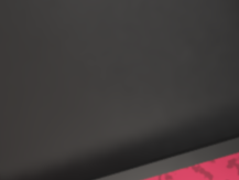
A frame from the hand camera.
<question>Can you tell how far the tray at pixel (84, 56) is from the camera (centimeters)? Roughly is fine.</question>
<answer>Approximately 25 centimeters</answer>
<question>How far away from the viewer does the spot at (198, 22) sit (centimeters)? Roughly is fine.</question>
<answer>Approximately 24 centimeters</answer>
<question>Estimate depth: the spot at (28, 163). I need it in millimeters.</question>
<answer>Approximately 260 millimeters</answer>
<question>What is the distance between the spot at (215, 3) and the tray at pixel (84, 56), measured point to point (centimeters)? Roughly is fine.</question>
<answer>Approximately 9 centimeters</answer>
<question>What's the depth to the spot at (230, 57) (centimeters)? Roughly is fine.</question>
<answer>Approximately 23 centimeters</answer>
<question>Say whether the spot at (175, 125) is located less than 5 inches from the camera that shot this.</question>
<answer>No</answer>
